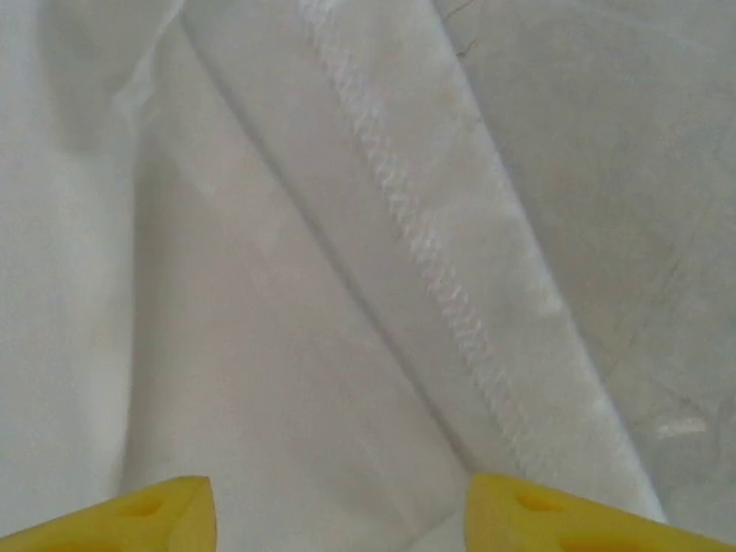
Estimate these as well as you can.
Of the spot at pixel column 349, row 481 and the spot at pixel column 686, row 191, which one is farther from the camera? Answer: spot at pixel column 349, row 481
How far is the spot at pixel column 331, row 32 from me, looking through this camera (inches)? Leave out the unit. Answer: 4.3
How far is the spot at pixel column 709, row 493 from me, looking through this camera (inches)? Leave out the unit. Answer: 4.6
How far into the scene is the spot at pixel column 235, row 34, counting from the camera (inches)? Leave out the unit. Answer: 4.5
